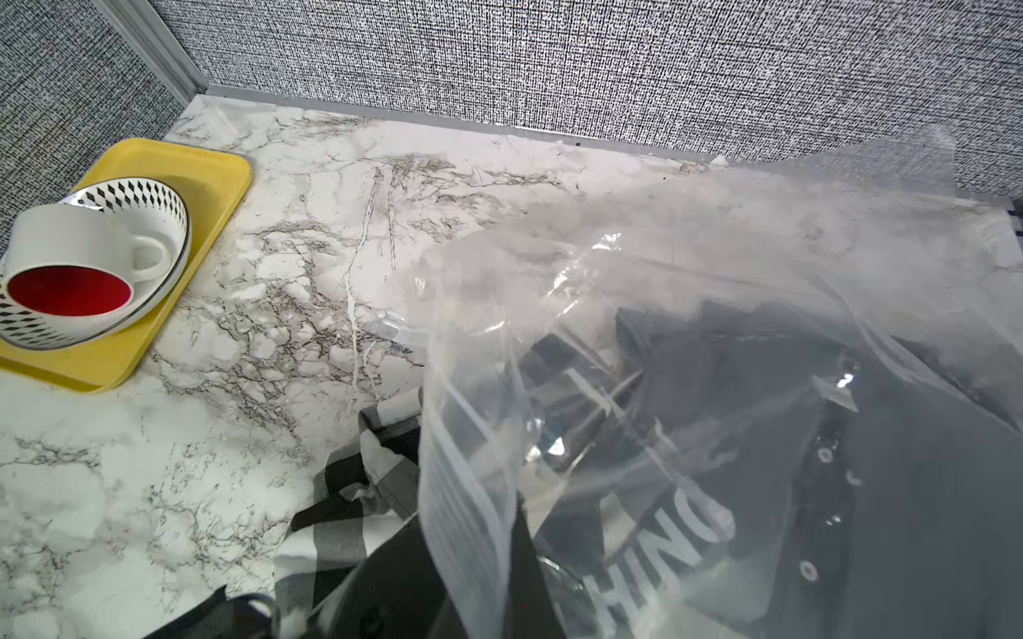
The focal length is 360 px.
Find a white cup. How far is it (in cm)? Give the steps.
Pixel: (76, 287)
Edge pixels: (79, 315), (97, 211)
Apparent size = √((97 - 79)² + (315 - 211)²) = 106 px
Actual size ≈ 10.7 cm
Depth = focal length × actual size / apparent size = 360 × 10.7 / 106 = 36.3 cm
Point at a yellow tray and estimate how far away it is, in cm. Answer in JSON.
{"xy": [208, 176], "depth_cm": 49.2}
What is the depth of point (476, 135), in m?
0.521
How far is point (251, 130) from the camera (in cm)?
54.0
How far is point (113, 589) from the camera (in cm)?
30.9
